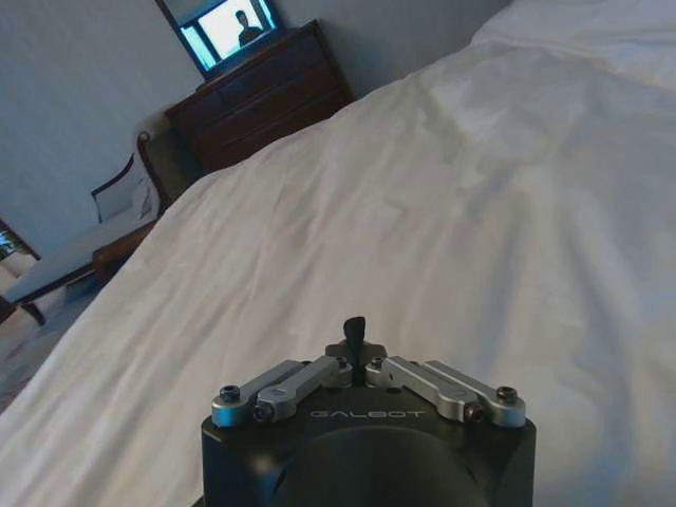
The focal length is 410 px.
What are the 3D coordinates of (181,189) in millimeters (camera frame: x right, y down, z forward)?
(-1078, -476, 2920)

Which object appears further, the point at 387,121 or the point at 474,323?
the point at 387,121

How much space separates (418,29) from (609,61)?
266.7 cm

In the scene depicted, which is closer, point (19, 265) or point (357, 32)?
point (357, 32)

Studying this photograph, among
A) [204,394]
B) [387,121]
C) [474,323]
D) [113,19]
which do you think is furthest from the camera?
[113,19]

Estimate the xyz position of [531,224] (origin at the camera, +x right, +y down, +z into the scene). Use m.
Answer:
(0.199, -0.032, 0.413)

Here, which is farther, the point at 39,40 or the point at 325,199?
the point at 39,40

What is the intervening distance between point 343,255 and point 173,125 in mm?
2654

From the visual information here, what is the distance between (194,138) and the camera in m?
2.842

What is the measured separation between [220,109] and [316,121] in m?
0.644

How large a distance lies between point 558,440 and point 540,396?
1.27 inches

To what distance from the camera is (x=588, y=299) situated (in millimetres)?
320

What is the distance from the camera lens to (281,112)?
2749mm

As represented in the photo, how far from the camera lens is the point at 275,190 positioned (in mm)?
893

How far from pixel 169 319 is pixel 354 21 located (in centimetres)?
289.5

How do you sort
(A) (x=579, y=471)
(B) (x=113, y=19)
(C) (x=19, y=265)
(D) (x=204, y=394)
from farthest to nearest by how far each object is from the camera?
(C) (x=19, y=265) → (B) (x=113, y=19) → (D) (x=204, y=394) → (A) (x=579, y=471)

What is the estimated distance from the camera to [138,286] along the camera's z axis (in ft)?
2.807

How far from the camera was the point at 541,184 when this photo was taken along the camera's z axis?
45.0cm

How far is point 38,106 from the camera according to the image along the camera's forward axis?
3.197 m

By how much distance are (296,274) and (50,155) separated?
374.9cm

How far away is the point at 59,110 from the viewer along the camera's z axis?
3.215m

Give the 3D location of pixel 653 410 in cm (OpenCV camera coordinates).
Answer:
(19.0, 9.1, 24.4)

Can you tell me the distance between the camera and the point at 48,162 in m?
3.422
